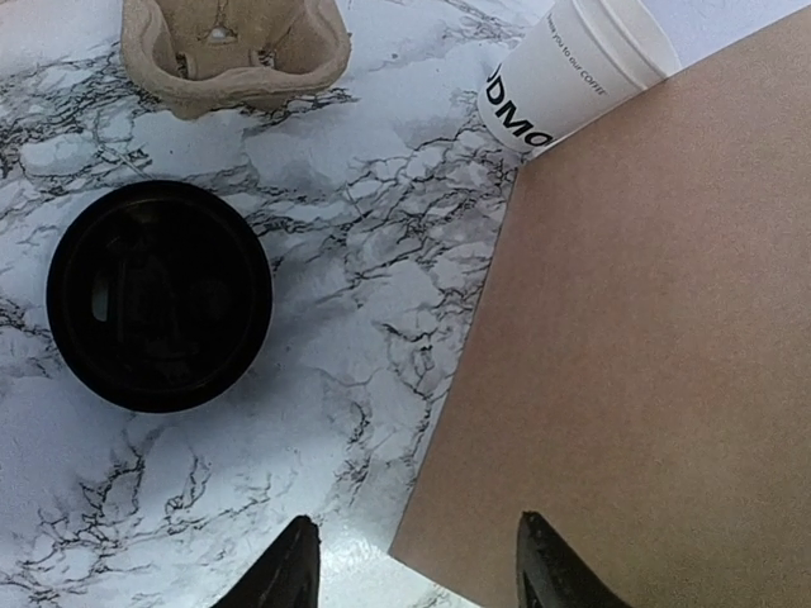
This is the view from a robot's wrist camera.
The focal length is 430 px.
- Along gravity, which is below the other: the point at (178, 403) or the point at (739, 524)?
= point at (178, 403)
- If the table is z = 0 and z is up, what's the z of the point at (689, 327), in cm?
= 12.6
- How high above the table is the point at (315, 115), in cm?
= 0.0
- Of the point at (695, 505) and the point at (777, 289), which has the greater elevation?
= point at (777, 289)
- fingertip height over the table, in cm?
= 9.6
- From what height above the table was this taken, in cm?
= 18.5
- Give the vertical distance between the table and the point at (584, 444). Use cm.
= 9.0
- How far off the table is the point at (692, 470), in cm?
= 13.2
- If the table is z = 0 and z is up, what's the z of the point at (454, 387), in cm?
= 0.0
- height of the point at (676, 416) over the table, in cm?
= 12.4
